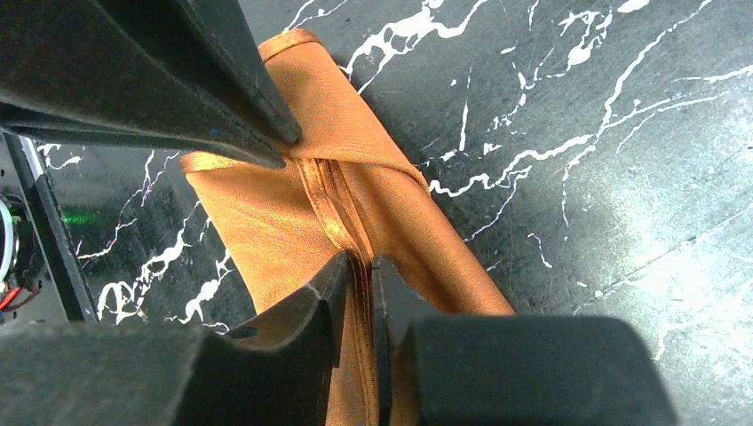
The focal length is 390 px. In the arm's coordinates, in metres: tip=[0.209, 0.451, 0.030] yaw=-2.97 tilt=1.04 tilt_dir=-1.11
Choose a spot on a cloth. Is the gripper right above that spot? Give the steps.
Cloth: at (346, 201)
Going straight down, the gripper lands at: (356, 262)
Gap right in the picture ≈ -0.002 m
Gap up in the picture ≈ 0.024 m
Picture right, in the arm's axes = (cos(yaw), sin(yaw)) = (cos(-2.97), sin(-2.97)) = (-0.985, -0.171)
Picture up, in the arm's axes = (-sin(yaw), cos(yaw)) = (0.171, -0.985)
Move = gap right × picture right + gap up × picture up = -0.002 × (-0.985, -0.171) + 0.024 × (0.171, -0.985) = (0.006, -0.023) m
Goal = tip + move = (0.209, 0.451) + (0.006, -0.023) = (0.215, 0.428) m
Distance to move = √(0.006² + (-0.023)²) = 0.024 m
Lined up (within 0.02 m)? 0.024 ≥ 0.02, so no
